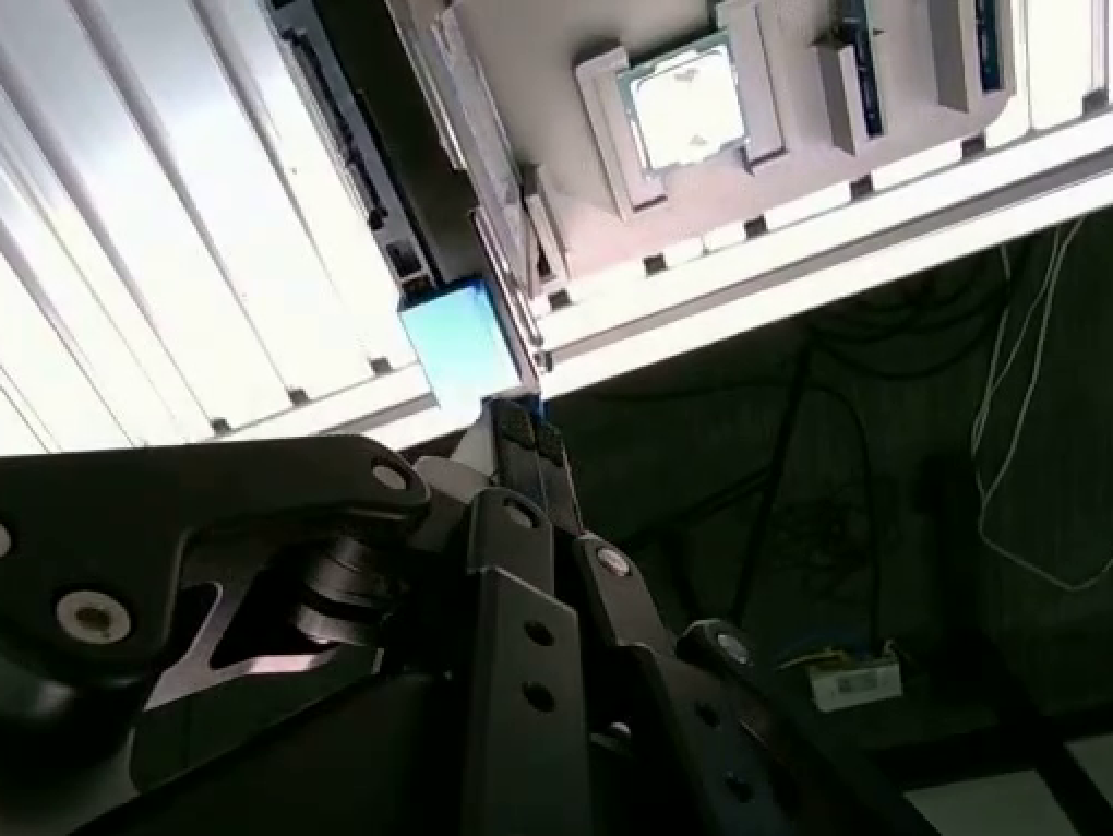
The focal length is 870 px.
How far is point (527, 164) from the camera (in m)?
0.312
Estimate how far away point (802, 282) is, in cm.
33.9
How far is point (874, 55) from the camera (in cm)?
26.8
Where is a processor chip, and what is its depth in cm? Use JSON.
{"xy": [679, 97], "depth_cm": 28.7}
